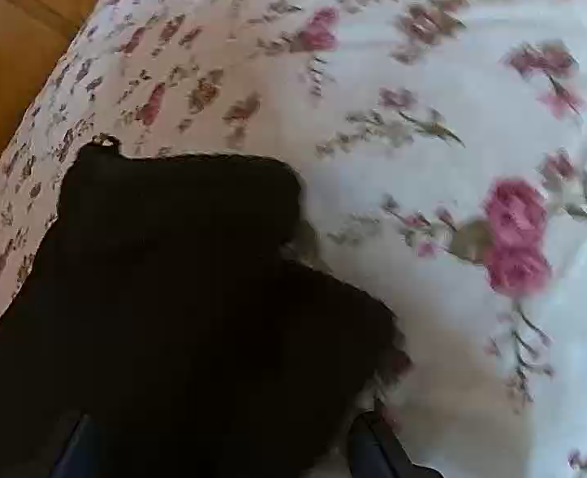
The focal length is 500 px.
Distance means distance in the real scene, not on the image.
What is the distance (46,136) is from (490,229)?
1.251 feet

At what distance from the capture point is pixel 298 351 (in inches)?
4.95

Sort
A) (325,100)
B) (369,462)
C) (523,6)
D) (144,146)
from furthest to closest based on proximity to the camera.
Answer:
(144,146) > (325,100) > (523,6) > (369,462)

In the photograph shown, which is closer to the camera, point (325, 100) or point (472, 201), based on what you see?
point (472, 201)

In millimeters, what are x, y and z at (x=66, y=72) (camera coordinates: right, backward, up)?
(-213, -429, 166)

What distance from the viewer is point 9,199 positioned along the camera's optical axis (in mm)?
382

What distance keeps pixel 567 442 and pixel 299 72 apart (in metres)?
0.162

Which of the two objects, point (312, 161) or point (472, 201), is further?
point (312, 161)

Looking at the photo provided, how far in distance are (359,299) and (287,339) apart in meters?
0.021

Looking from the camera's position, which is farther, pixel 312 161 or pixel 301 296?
pixel 312 161

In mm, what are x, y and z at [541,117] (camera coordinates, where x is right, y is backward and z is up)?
(69, -124, 34)

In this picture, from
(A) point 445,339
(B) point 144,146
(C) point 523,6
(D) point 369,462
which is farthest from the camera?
(B) point 144,146

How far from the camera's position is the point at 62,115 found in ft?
1.247

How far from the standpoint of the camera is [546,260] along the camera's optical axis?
109 millimetres

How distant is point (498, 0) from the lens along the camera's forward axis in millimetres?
148

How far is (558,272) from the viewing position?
10.7 centimetres

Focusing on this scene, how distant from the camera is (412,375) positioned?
118 mm

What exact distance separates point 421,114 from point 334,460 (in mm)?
104

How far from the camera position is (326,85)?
7.17 inches

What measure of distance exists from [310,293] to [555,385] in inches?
2.71

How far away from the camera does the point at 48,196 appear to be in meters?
0.330

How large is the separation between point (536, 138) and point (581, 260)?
0.119 feet

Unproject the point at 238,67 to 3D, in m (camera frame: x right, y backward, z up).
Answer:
(-0.025, -0.230, 0.082)
